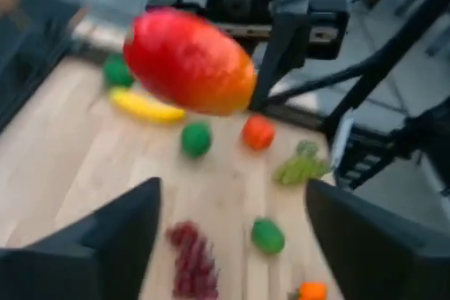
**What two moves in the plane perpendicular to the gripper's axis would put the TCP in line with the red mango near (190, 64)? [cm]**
Left by 2.0 cm, up by 4.2 cm.

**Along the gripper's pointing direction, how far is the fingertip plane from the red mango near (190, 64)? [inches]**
About 3.0 in.

